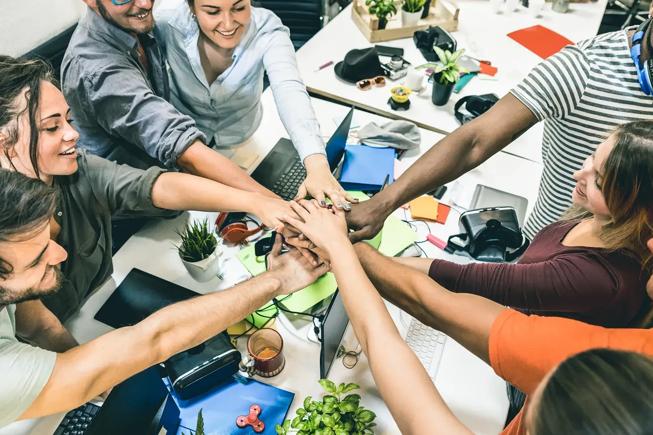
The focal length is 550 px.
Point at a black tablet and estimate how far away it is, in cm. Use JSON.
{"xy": [140, 299], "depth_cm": 144.0}
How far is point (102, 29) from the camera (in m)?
1.492
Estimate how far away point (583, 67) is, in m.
1.389
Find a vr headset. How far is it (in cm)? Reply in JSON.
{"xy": [490, 235], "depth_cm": 157.7}
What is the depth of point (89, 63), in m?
1.480
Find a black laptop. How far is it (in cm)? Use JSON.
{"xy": [290, 164], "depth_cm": 180.5}
